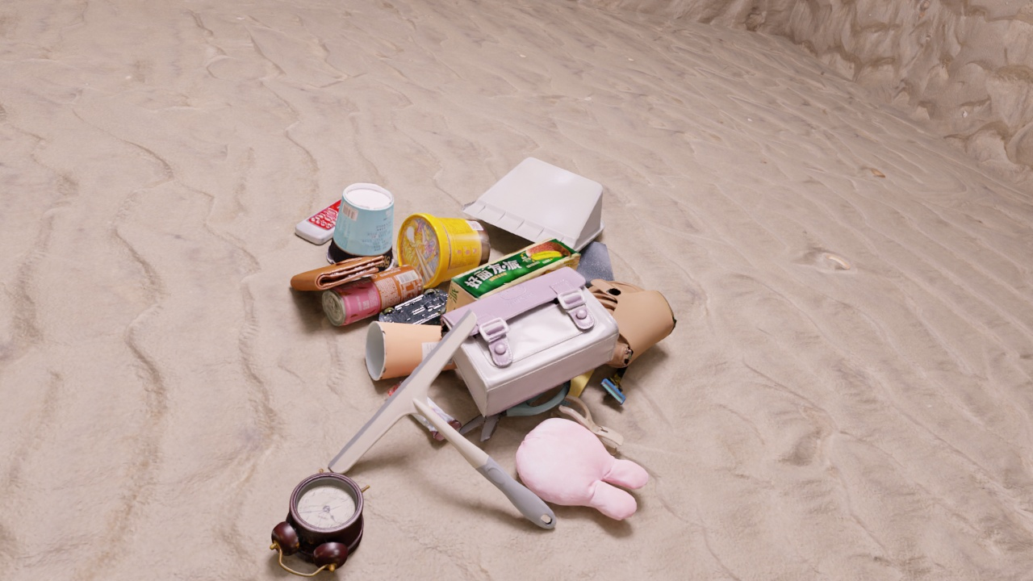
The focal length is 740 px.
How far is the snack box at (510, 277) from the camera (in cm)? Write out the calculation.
Edges: (446, 301), (580, 254)
Physical span ≈ 21.5 cm
Apparent span = √((580 - 446)² + (301 - 254)²) = 142 px
Depth = focal length · physical span / apparent span = 740 · 21.5 / 142 = 112.0 cm
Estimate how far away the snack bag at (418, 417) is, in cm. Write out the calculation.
Edges: (391, 387), (444, 440)
Physical span ≈ 9.6 cm
Apparent span = √((444 - 391)² + (440 - 387)²) = 75 px
Depth = focal length · physical span / apparent span = 740 · 9.6 / 75 = 94.7 cm
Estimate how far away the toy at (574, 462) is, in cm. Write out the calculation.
Edges: (523, 438), (635, 512)
Physical span ≈ 16.5 cm
Apparent span = √((635 - 523)² + (512 - 438)²) = 134 px
Depth = focal length · physical span / apparent span = 740 · 16.5 / 134 = 91.1 cm
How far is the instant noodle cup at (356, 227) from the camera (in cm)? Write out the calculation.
Edges: (360, 183), (360, 257)
Physical span ≈ 11.8 cm
Apparent span = 257 - 183 = 74 px
Depth = focal length · physical span / apparent span = 740 · 11.8 / 74 = 118.0 cm
